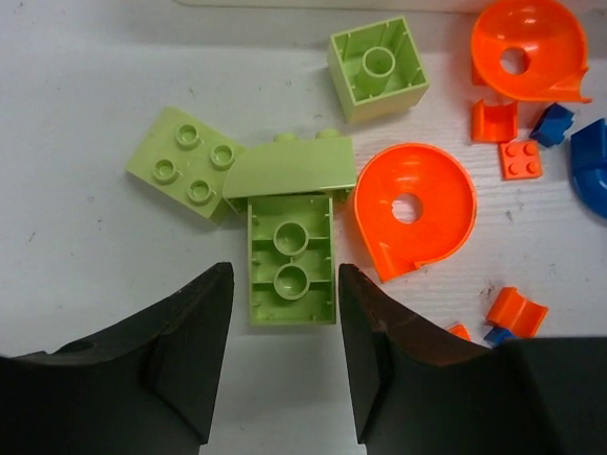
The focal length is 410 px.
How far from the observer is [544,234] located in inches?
6.76

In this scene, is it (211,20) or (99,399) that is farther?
(211,20)

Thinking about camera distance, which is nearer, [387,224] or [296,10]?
[387,224]

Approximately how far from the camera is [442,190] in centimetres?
16.1

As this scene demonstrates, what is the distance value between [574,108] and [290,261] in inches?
5.70

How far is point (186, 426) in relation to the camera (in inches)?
3.63

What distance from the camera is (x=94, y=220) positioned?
0.174 metres

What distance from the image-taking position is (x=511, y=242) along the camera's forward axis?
0.171 metres

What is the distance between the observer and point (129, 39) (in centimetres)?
18.5

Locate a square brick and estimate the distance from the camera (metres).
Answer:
(377,68), 0.167 metres

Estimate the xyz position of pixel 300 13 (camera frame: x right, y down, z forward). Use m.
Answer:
(-0.001, -0.098, 0.186)

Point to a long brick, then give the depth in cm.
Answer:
(292,268), 14.7 cm

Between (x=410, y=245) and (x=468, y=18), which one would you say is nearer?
(x=410, y=245)

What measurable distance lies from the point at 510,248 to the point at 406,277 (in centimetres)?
4.6

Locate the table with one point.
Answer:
(64, 96)

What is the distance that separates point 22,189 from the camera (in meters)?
0.176

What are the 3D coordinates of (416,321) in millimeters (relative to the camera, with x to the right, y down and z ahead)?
(25, 21, 89)

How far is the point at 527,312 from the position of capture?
0.531 ft

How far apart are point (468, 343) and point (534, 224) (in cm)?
12.0

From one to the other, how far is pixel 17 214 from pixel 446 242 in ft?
0.587

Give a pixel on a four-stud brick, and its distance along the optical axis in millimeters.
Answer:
(184, 164), 158 millimeters
